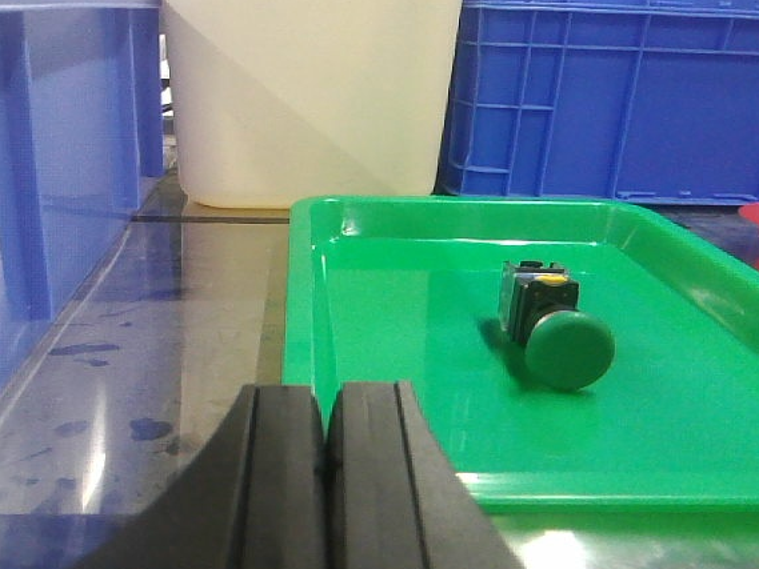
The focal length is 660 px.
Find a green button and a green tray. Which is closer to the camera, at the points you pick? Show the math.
Green button: at (570, 351), depth: about 28.5 cm
Green tray: at (395, 276), depth: about 42.2 cm
Comparison: 28.5 < 42.2
Answer: green button
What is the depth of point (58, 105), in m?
0.336
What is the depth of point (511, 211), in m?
0.489
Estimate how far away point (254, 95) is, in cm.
50.9
